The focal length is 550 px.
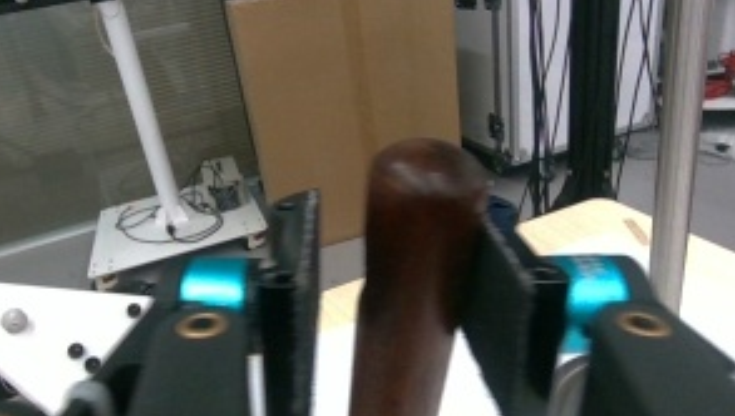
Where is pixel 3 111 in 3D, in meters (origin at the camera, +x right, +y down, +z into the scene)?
(-1.553, -0.413, 2.218)

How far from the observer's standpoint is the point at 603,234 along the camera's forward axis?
2.105ft

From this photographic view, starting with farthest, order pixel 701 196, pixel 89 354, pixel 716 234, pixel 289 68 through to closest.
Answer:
pixel 701 196 → pixel 716 234 → pixel 289 68 → pixel 89 354

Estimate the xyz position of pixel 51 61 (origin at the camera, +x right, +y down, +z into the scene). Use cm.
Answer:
(-134.9, -62.7, 223.5)

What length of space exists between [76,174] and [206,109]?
0.668m

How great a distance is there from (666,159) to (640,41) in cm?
226.9

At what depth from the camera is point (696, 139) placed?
0.979ft

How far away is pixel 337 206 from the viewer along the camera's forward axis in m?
1.922

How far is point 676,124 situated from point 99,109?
2.518m

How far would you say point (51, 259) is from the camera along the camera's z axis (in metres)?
2.324

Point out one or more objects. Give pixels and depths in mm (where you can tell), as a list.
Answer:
- wooden handle (415,329)
- pole (683,104): 290 mm

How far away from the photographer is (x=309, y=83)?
175.5 centimetres

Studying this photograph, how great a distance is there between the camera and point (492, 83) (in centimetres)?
227.4

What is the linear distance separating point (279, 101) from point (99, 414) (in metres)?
1.730

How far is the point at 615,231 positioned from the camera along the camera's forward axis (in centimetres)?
64.6

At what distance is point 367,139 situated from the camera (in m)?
1.901

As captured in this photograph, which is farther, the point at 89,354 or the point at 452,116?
the point at 452,116
